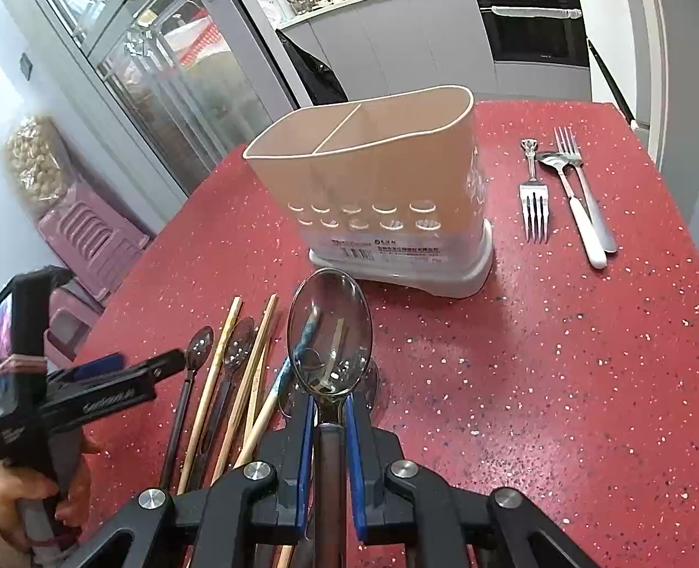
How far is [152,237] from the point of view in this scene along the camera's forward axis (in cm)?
143.0

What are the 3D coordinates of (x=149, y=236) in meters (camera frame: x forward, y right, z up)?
(1.443, -0.954, 0.248)

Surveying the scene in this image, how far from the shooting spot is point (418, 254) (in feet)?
0.78

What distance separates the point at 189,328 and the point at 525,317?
325 mm

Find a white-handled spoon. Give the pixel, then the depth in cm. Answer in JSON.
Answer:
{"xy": [578, 199], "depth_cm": 26.9}

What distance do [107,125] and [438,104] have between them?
122.2 cm

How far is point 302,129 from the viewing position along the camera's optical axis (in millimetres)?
260

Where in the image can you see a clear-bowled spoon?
[330, 328]

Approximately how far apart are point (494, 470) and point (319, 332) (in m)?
0.13

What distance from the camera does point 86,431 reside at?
297mm

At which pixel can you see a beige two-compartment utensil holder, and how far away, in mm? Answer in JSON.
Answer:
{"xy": [381, 189], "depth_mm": 201}

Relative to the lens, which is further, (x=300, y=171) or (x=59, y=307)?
(x=59, y=307)

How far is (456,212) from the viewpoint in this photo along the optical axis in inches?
7.89

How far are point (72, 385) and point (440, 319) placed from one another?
25.7cm

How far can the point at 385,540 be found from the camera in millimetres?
62

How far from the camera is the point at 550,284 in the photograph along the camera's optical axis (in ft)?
0.75

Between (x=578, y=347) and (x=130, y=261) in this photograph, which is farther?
(x=130, y=261)

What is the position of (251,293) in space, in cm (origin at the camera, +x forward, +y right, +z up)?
(34.1, -10.0, -0.9)

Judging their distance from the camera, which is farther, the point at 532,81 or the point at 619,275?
the point at 532,81

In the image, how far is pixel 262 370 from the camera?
26.6 cm
